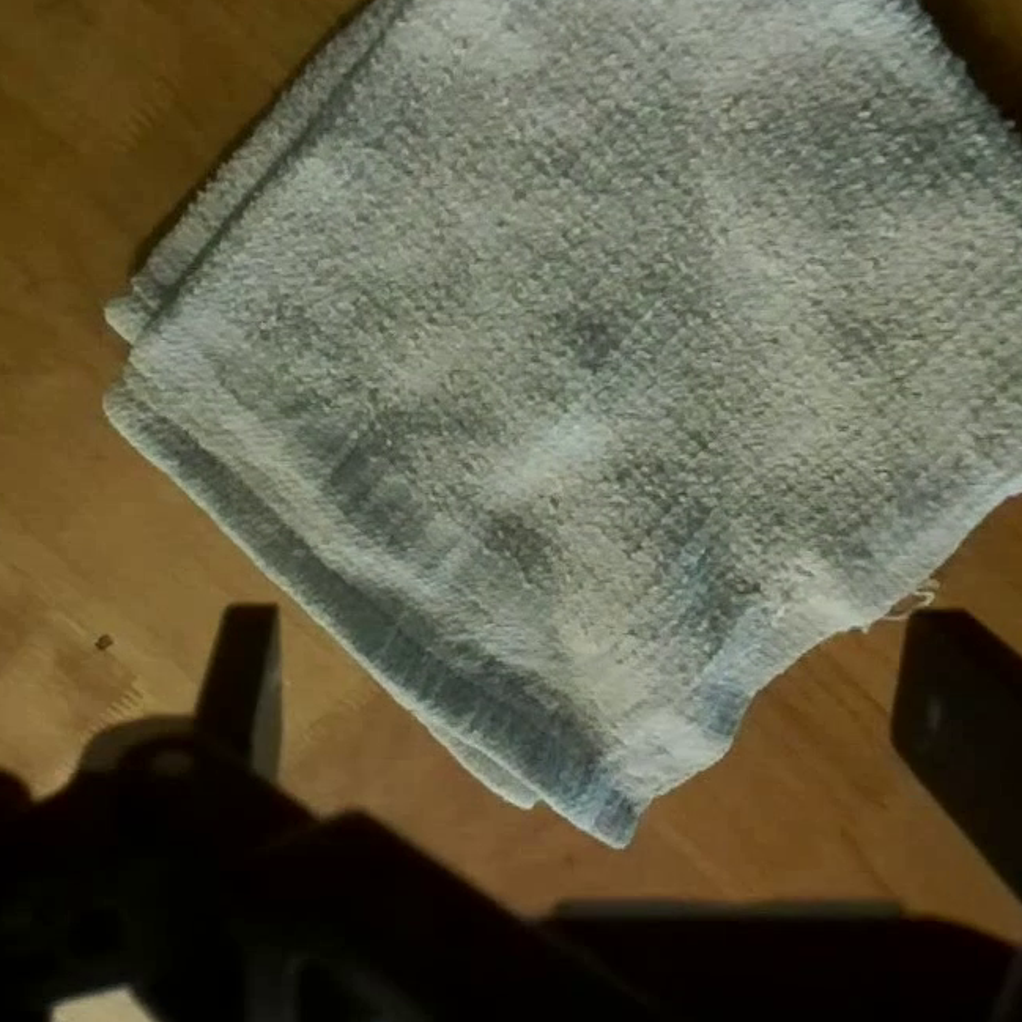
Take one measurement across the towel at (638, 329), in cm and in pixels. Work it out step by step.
True size ≈ 20.8 cm
Opposite edges: (333, 635), (935, 33)
Apparent size = sqrt((935 - 333)^2 + (635 - 33)^2) = 851 px
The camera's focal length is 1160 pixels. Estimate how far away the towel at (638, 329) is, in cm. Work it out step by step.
Depth = focal length * true size / apparent size = 1160 * 20.8 / 851 = 28.4 cm
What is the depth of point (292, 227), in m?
0.292
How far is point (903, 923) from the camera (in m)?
0.095
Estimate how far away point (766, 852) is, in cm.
36.1
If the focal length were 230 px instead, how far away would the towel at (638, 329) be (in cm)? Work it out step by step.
Depth = focal length * true size / apparent size = 230 * 20.8 / 851 = 5.6 cm
